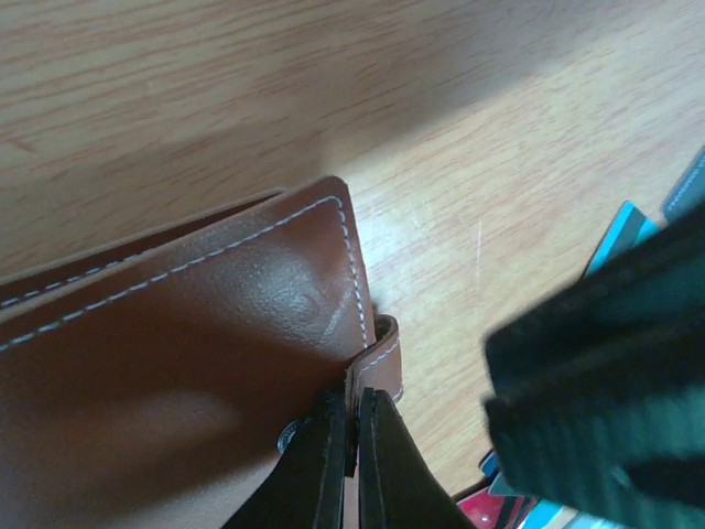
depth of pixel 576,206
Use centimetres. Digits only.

14.1

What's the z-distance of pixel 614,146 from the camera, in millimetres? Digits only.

138

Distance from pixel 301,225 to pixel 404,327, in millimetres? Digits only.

49

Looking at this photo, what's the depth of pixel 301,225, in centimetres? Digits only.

8.8

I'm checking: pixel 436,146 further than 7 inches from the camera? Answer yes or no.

No

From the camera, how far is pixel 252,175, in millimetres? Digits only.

82

